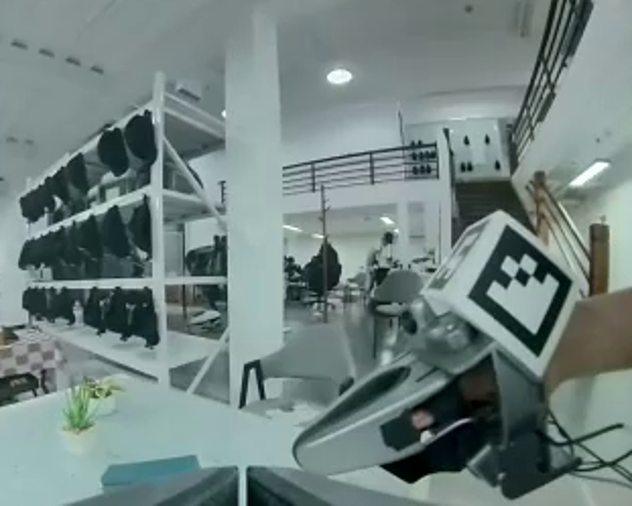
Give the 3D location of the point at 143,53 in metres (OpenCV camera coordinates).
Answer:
(-1.319, -1.751, 2.151)

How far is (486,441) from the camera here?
14.9 centimetres

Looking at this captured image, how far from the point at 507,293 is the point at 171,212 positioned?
1.850 m

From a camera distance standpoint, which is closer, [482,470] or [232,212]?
[482,470]

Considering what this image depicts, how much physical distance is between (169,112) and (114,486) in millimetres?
1556

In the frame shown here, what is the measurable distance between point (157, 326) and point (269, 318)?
24.52 inches

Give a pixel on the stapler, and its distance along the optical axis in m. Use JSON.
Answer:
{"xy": [147, 472], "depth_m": 0.264}

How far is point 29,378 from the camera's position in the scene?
4.543ft

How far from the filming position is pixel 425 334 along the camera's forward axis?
0.201 m

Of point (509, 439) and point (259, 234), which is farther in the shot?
point (259, 234)

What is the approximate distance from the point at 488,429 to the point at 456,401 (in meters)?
0.024

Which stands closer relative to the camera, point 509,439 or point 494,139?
point 509,439

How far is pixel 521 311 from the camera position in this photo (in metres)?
0.149

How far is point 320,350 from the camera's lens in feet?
4.799

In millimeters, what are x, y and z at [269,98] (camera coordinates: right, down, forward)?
(-236, -901, 1727)

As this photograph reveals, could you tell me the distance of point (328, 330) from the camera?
1.515 meters

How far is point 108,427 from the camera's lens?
41.2 centimetres

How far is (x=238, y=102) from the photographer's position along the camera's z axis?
65.16 inches
